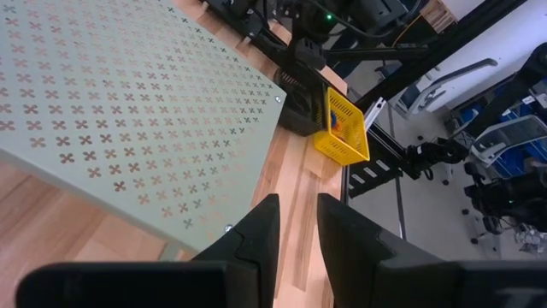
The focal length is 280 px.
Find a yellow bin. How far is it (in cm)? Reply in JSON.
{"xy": [346, 151], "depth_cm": 55.0}
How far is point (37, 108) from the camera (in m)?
0.162
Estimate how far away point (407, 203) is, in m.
2.653
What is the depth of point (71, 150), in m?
0.162
